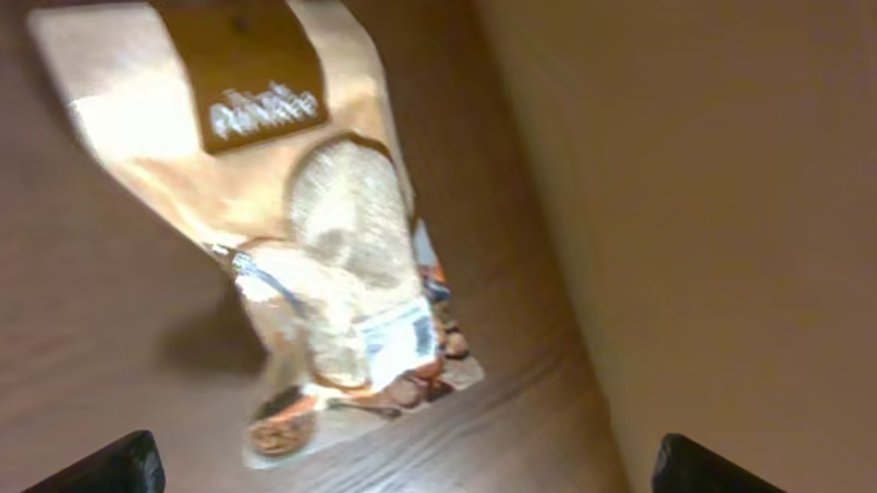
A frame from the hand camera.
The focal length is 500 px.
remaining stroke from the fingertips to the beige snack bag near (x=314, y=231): 16.0 cm
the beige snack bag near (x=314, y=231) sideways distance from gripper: 4.7 cm to the left
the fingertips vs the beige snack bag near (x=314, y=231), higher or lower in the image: lower
